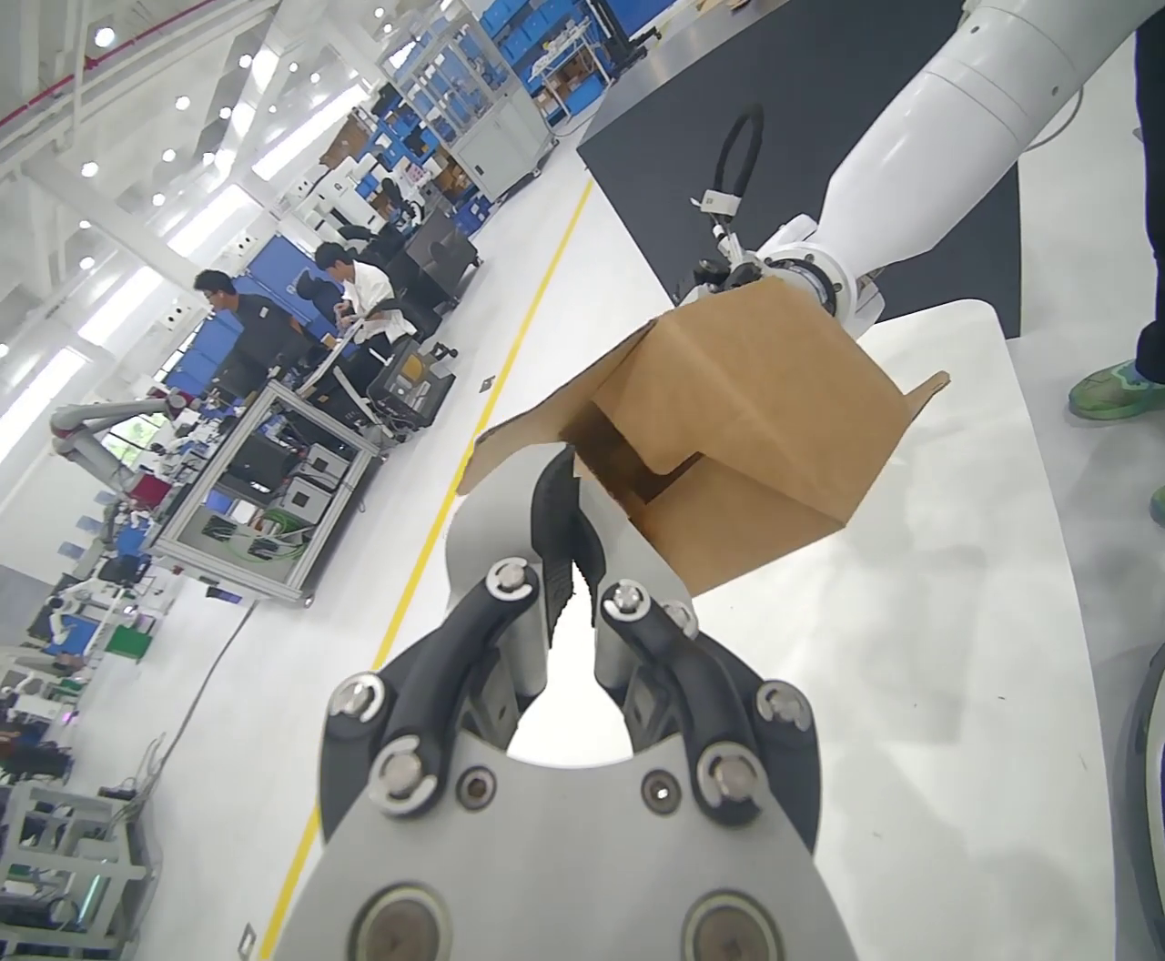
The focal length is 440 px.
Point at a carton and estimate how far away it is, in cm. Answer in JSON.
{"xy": [757, 409], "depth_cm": 12.3}
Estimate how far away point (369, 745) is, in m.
0.065
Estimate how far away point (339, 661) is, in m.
2.196
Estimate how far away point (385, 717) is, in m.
0.069
